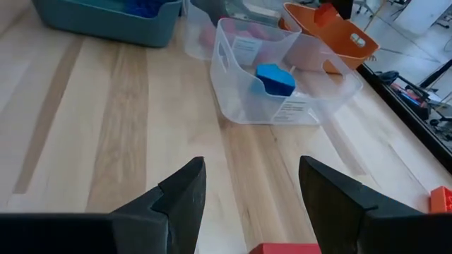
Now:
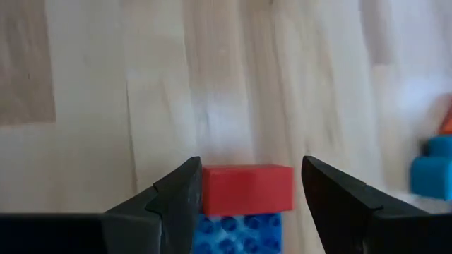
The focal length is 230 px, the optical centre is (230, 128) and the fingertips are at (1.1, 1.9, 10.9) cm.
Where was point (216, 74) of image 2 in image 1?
[249, 183]
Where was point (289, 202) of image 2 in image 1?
out of view
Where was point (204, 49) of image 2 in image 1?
[239, 168]
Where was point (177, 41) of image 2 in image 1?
[222, 163]
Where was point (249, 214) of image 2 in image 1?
out of view
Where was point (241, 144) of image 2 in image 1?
[278, 237]
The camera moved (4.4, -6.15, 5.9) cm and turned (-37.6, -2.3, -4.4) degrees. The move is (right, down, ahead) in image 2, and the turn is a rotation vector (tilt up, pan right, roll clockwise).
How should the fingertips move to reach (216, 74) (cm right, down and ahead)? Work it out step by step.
Match in image 1: (249, 183)
Lens distortion: small
Corrected for the turn = (249, 183) rotated by (37.6, 2.3, 4.4) degrees = (262, 27)
Shift in y = 27 - 74 = -47 px
Pixels from centre = 27 - 128 = -101 px
Depth = (focal length * move down - pixels from centre * move ahead) / shift = (230 * (-6.15) - (-101) * 5.9) / (-47) = (-1414.5 - (-595.9)) / (-47) = -818.6 / (-47) = 17.4 cm
Right of the camera = (x - centre x) * depth / focal length = (216 - 230) * 17.4 / 230 = -1.1 cm
Down from the camera = (y - centre y) * depth / focal length = (74 - 128) * 17.4 / 230 = -4.1 cm
From the fingertips = (right, down, depth) - fingertips = (-1.1, -4.1, 17.4) - (1.1, 1.9, 10.9) = (-2.2, -6.0, 6.5) cm
Between the fingers? no
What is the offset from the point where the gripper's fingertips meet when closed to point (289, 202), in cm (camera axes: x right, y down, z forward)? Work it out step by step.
Match in image 1: out of view, so can't triangulate
Depth by eye ≈ 15.3 cm
Right of the camera = (x - centre x) * depth / focal length = (289 - 230) * 15.3 / 230 = 3.9 cm
Down from the camera = (y - centre y) * depth / focal length = (202 - 128) * 15.3 / 230 = 4.9 cm
From the fingertips = (right, down, depth) - fingertips = (3.9, 4.9, 15.3) - (1.1, 1.9, 10.9) = (2.8, 3.0, 4.4) cm
Between the fingers? no
